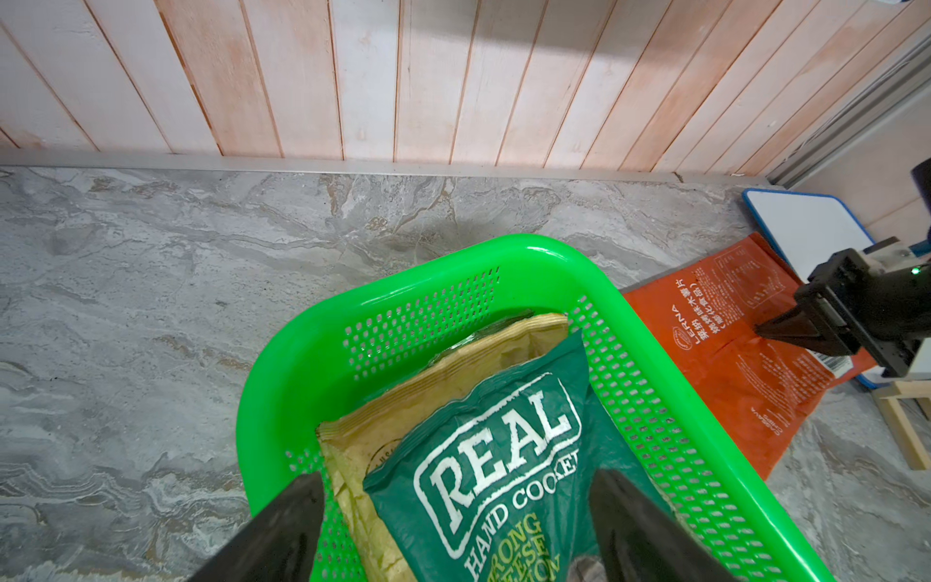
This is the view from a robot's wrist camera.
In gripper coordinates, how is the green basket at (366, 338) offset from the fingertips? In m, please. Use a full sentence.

In gripper coordinates, the offset from the fingertips to the green basket at (366, 338) is 0.063 meters left, 0.038 meters down and 0.128 meters forward.

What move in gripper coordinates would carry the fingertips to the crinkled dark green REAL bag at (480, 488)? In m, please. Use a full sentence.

In the end effector's own frame, reaching the crinkled dark green REAL bag at (480, 488) takes a move of 0.015 meters right, 0.107 meters down and 0.072 meters forward.

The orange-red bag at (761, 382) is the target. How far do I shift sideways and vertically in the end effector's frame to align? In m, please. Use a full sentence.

In the tool frame, pointing the fingers straight at the orange-red bag at (761, 382) calls for a shift of 0.327 meters right and 0.146 meters down.

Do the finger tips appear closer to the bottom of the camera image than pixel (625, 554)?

No.

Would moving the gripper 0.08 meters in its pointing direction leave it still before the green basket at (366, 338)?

yes

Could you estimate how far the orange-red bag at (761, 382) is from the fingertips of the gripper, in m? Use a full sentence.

The Euclidean distance from the gripper fingertips to the orange-red bag at (761, 382) is 0.415 meters.

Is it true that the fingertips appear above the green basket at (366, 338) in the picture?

No.

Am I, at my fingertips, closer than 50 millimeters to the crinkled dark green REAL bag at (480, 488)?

no

